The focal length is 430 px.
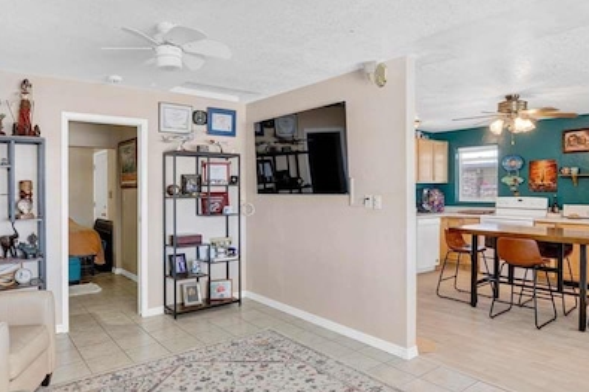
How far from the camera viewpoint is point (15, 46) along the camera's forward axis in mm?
3237

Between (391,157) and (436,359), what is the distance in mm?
1655

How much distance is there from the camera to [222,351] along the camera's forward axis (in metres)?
3.52

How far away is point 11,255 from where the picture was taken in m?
3.72

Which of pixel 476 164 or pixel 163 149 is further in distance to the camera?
pixel 476 164

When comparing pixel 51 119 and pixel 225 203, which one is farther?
pixel 225 203

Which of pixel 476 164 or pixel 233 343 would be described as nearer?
pixel 233 343

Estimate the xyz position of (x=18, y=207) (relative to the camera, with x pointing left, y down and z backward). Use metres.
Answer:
(2.49, 0.11, -3.89)

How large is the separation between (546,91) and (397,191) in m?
2.55

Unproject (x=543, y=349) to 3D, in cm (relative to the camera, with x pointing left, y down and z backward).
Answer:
(-209, 129, -360)

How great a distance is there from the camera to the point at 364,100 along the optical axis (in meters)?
3.78

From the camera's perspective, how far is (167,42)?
2.79m

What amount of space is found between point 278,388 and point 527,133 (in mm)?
5818

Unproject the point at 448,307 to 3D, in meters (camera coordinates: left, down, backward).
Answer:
(-1.74, 1.27, -4.88)

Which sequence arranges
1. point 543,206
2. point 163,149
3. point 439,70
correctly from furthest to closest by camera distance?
point 543,206, point 163,149, point 439,70

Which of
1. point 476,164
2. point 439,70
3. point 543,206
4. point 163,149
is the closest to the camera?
point 439,70

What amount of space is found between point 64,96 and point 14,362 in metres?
2.65

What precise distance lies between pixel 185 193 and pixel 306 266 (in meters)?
1.55

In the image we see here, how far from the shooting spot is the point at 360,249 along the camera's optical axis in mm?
3873

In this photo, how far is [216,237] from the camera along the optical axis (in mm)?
5078

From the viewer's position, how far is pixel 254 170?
203 inches

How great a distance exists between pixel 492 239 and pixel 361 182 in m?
2.15

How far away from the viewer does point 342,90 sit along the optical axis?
4.00 m
